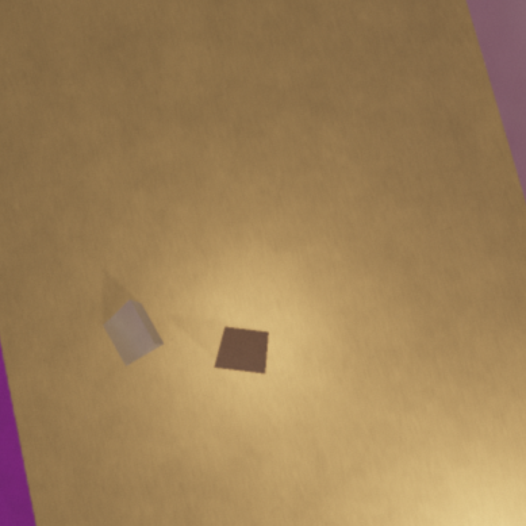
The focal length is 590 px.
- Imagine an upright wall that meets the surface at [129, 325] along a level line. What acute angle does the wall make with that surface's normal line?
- 51°
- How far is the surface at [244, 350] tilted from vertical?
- 25°
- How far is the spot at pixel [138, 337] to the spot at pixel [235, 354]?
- 4.7 in
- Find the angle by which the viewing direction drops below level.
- 82°
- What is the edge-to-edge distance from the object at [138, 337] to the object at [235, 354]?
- 2.8 in
